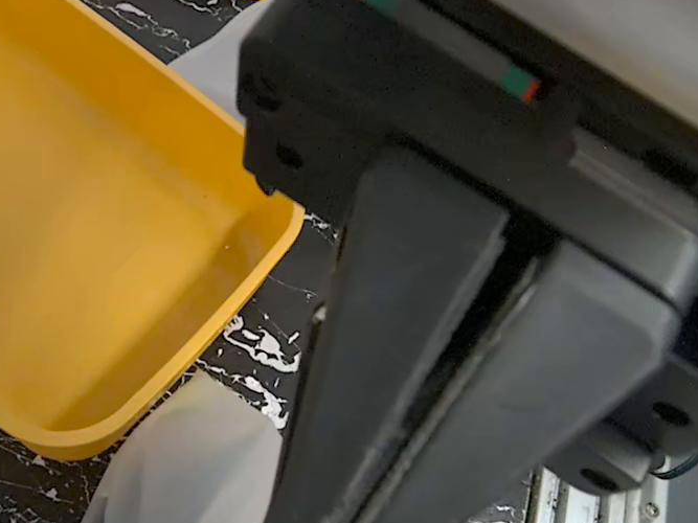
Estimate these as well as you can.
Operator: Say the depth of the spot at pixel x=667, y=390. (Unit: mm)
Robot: 125 millimetres
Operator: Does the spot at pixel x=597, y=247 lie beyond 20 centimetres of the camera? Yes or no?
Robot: no
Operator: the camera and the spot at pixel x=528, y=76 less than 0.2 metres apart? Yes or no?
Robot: yes
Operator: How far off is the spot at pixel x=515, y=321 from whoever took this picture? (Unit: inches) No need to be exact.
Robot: 4 inches
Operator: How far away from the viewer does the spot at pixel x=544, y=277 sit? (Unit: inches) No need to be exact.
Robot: 4 inches
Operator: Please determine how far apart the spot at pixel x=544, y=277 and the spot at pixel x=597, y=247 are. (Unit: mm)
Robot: 8 millimetres
